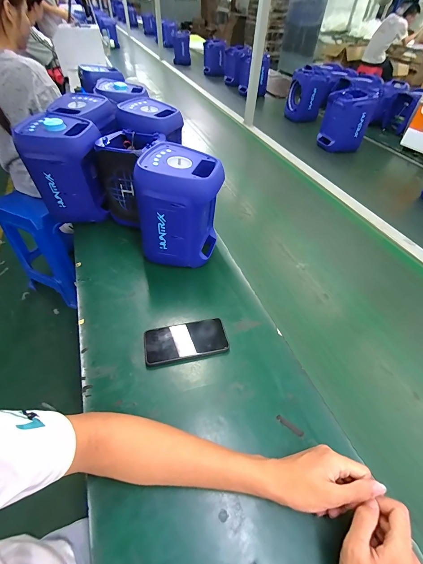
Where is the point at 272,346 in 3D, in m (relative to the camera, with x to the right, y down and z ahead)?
(0.125, 0.134, 0.527)

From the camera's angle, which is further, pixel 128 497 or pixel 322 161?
pixel 322 161

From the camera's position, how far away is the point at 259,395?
1.529 feet

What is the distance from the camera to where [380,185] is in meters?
1.31

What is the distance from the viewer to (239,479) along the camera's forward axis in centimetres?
33.9

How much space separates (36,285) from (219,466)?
168.0cm

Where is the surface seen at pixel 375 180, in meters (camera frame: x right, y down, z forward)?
(0.849, -0.527, 1.322)

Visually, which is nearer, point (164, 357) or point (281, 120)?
point (164, 357)

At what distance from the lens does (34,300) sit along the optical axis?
156.1 centimetres

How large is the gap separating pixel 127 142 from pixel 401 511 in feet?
2.88

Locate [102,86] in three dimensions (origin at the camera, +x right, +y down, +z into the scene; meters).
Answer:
(-0.385, -0.689, 0.903)

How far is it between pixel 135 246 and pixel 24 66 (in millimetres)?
829

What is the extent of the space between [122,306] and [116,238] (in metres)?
0.25

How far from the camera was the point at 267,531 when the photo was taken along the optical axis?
0.34m

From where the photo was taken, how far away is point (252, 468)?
1.137 feet

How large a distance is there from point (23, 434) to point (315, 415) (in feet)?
1.39

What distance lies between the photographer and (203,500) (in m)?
0.36

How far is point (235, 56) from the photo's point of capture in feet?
6.49

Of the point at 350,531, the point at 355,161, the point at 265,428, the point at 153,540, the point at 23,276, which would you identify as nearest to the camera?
the point at 350,531

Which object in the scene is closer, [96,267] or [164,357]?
[164,357]

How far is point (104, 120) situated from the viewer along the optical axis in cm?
78.2

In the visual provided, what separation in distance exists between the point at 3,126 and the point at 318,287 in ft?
4.78

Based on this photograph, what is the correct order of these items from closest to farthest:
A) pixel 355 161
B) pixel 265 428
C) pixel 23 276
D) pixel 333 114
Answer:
pixel 265 428 < pixel 333 114 < pixel 355 161 < pixel 23 276
